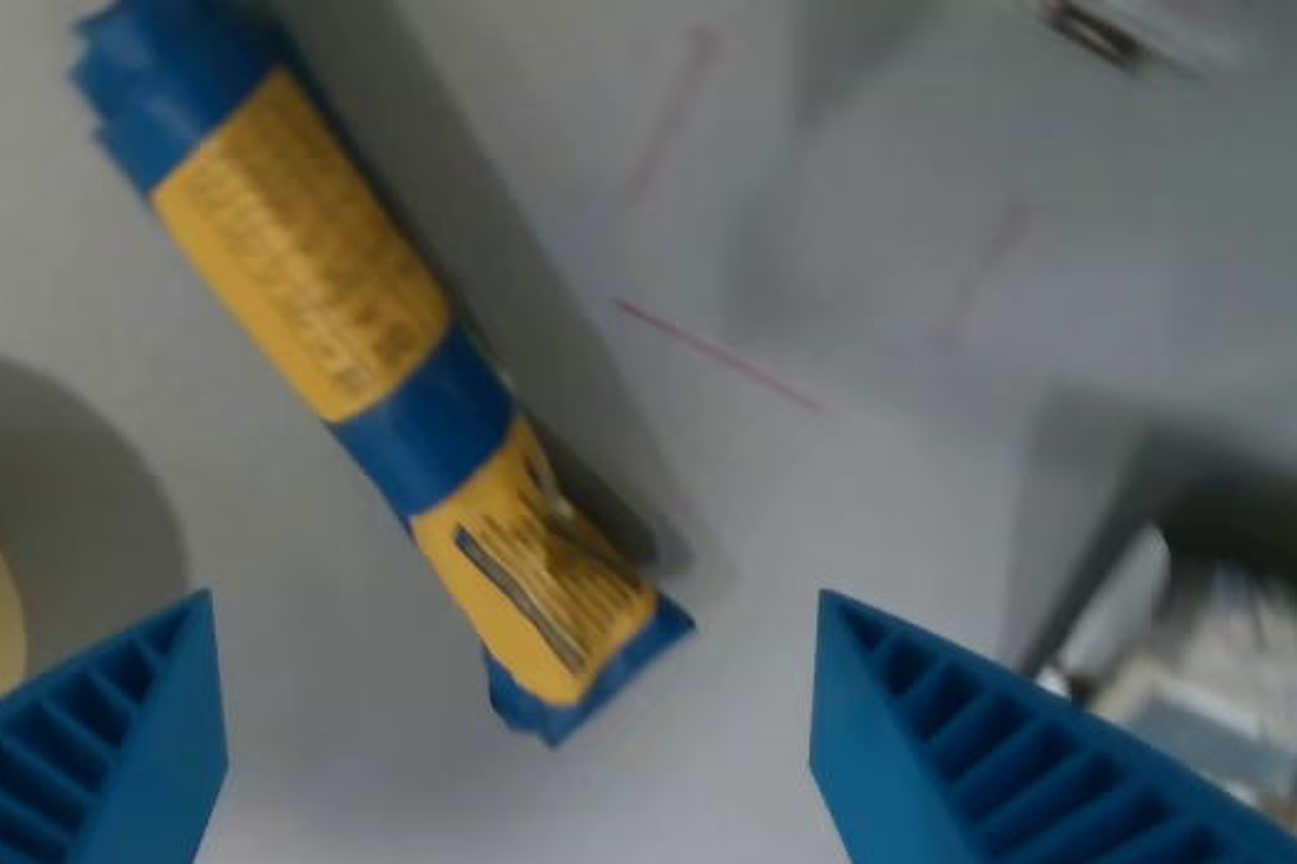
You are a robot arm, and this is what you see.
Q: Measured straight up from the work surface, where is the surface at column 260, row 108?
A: Roughly 0.030 meters.
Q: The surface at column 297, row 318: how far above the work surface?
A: Roughly 0.033 meters.
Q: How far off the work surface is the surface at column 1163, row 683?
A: Roughly 0.028 meters.
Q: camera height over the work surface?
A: Roughly 0.282 meters.
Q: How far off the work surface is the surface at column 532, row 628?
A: Roughly 0.032 meters.
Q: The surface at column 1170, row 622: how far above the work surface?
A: Roughly 0.030 meters.
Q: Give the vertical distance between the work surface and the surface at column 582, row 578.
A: Roughly 0.028 meters.
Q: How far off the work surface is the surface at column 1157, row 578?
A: Roughly 0.027 meters.
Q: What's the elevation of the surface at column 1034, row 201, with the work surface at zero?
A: Roughly 0.000 meters.
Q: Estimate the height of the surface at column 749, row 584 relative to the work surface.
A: Roughly 0.000 meters.
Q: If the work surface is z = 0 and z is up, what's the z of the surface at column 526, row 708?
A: Roughly 0.027 meters.
